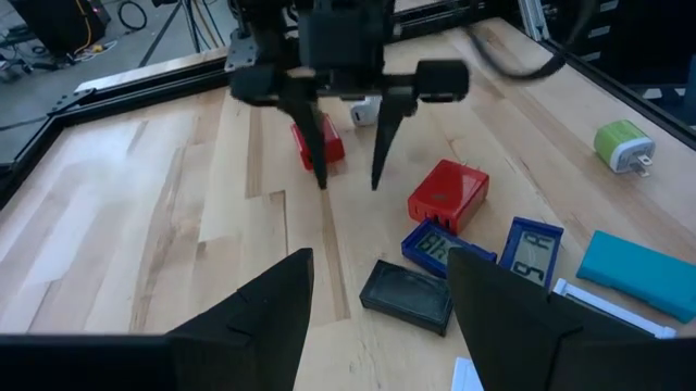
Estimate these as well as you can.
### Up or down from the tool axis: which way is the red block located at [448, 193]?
down

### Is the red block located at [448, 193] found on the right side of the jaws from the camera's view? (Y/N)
Y

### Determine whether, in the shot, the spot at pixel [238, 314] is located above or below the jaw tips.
below

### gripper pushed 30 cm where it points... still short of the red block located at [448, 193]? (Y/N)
N

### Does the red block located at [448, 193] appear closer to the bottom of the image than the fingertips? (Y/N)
N

